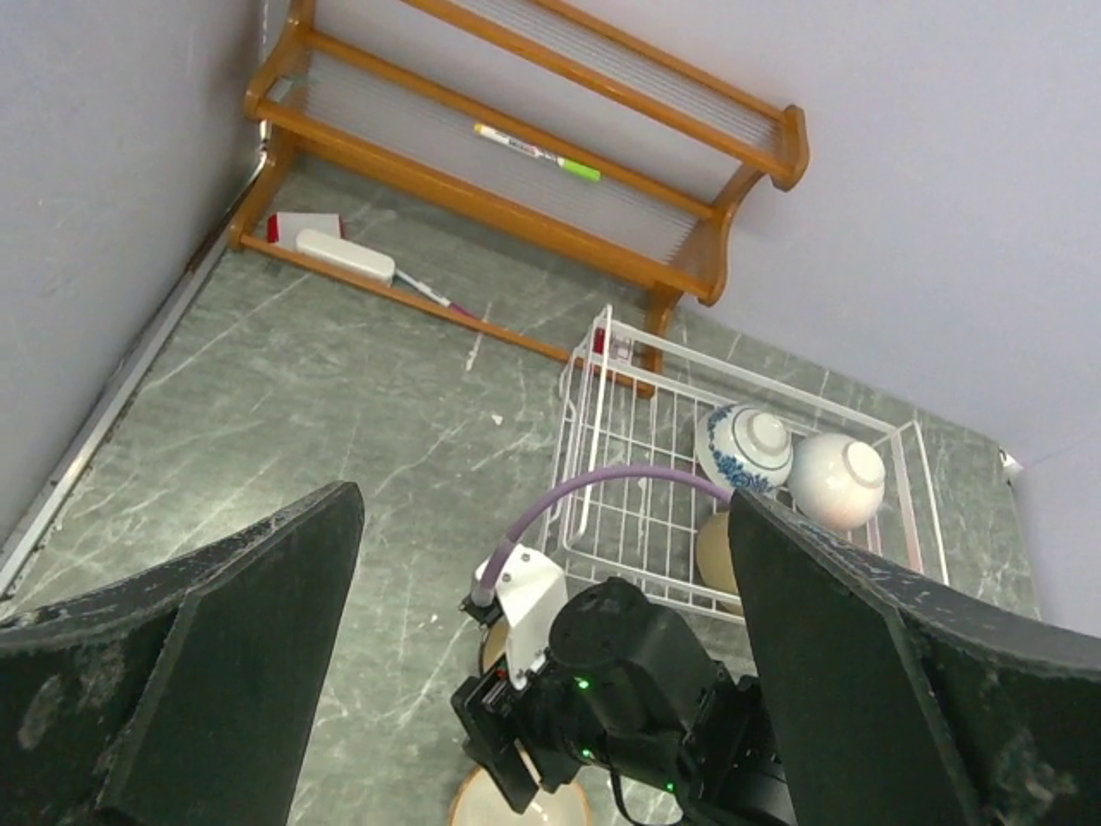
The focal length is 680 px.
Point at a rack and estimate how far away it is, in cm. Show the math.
Location: (334, 102)
Endpoints: (256, 75), (728, 238)
Apparent span = √((728 - 256)² + (238 - 75)²) = 499 px
True span ≈ 49.5 cm
Depth = focal length · true span / apparent span = 680 · 49.5 / 499 = 67.5 cm
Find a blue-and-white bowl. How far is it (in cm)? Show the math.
Location: (744, 446)
Endpoints: (695, 448), (792, 448)
Apparent span = 792 - 695 = 97 px
True span ≈ 10.3 cm
Depth = focal length · true span / apparent span = 680 · 10.3 / 97 = 72.2 cm
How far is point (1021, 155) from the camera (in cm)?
66.6
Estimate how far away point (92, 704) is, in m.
0.072
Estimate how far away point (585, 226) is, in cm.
81.4
